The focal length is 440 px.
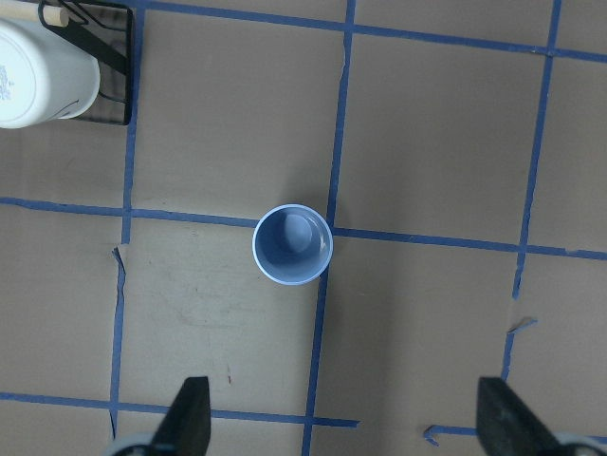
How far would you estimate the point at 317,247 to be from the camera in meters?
0.522

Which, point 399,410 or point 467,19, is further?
point 399,410

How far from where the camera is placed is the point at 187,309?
53.4 centimetres

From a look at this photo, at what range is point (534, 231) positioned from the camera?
543mm

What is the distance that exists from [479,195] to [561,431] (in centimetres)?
32.6

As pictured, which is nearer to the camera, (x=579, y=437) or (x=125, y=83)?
(x=125, y=83)

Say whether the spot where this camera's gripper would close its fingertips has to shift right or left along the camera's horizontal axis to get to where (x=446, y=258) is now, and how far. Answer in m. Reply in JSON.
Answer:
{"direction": "right", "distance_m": 0.160}

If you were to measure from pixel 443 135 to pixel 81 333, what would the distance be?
49.8 cm

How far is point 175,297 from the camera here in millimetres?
533

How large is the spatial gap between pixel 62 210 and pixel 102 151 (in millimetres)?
85

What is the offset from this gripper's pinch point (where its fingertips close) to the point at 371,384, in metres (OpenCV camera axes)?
(0.069, 0.136, 0.390)

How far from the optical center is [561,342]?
0.555m

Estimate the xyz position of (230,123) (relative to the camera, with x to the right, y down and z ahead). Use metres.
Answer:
(-0.088, -0.126, 0.519)

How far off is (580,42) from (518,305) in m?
0.327

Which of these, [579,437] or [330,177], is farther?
[579,437]

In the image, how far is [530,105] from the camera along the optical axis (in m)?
0.530

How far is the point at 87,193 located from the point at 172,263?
12.8 cm

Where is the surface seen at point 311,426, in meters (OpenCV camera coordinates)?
(0.007, 0.246, 0.552)

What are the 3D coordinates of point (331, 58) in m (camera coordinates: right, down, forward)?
(0.030, -0.201, 0.517)

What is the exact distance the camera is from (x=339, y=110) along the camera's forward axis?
1.714ft

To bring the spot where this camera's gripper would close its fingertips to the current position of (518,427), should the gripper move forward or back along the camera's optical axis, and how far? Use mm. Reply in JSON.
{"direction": "back", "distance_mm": 44}

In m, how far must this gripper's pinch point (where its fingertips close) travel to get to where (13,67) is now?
0.364

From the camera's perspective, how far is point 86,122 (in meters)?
0.512

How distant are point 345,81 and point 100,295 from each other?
390 millimetres

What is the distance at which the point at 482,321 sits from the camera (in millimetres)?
549
